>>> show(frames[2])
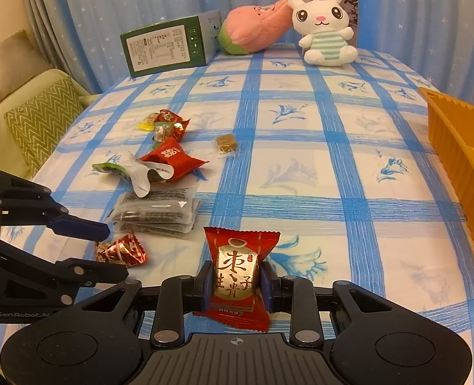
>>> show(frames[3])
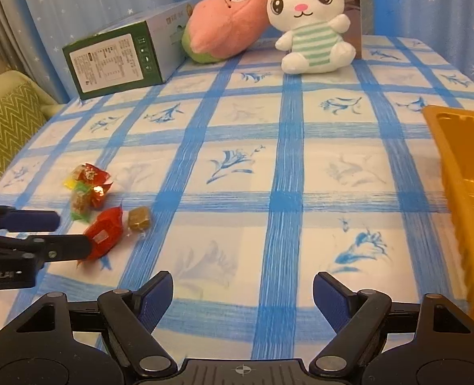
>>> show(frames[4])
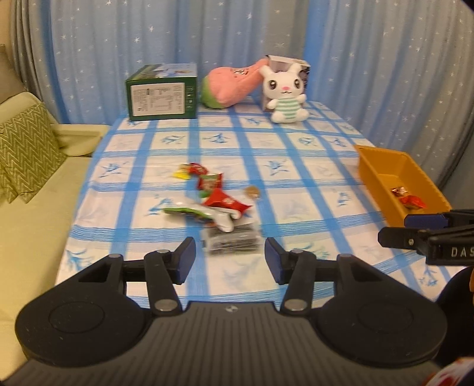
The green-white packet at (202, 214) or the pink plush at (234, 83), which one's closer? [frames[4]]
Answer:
green-white packet
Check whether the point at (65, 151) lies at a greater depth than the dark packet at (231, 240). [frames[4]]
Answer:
yes
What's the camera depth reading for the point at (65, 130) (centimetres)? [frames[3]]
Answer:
46.5
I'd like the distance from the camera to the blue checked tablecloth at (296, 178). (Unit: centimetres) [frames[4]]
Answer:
45.2
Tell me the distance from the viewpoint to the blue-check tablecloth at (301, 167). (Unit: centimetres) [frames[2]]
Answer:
24.3
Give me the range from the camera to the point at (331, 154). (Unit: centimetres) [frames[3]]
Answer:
29.5
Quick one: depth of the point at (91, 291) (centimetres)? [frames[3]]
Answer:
22.6
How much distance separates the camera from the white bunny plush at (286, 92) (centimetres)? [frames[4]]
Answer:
58.6
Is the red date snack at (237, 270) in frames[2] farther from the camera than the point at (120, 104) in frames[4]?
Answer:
no
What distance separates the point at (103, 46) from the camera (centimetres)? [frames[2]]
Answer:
92.6
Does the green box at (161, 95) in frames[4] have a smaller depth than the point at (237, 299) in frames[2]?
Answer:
no
